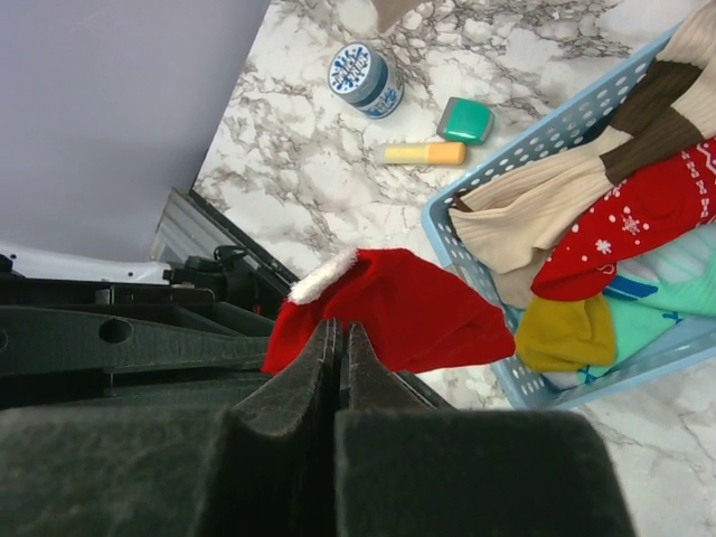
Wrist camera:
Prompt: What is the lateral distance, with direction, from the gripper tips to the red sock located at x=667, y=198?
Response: right: 23.2 cm

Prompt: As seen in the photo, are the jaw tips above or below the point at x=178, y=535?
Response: above

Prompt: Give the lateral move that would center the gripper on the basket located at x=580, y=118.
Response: right: 19.0 cm

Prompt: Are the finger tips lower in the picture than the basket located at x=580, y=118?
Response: yes

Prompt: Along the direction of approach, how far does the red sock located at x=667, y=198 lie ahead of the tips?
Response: 16.5 cm

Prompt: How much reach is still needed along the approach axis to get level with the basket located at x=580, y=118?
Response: 25.1 cm

